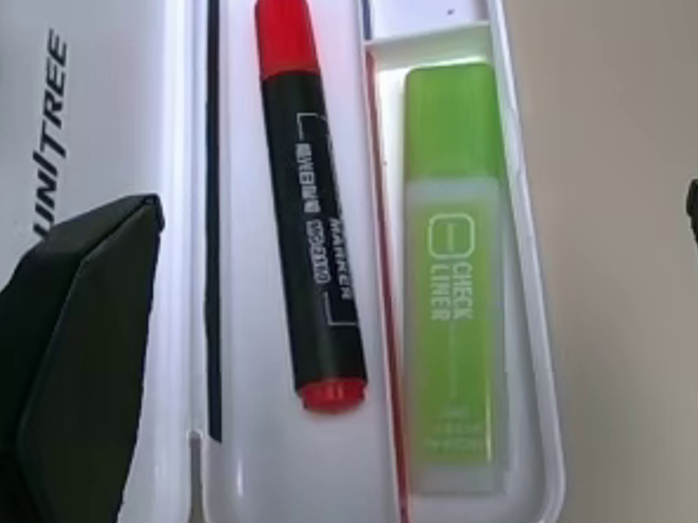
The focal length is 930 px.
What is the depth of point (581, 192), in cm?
24.5
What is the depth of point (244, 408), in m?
0.238
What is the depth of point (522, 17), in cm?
26.8
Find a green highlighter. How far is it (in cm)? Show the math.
Position in the image: (456, 149)
Edge pixels: (452, 67), (456, 493)
Span in the image = √((456 − 452)² + (493 − 67)²) = 426 px
Physical span ≈ 11.0 cm
Depth = focal length × physical span ÷ span in the image = 930 × 11.0 ÷ 426 = 24.0 cm
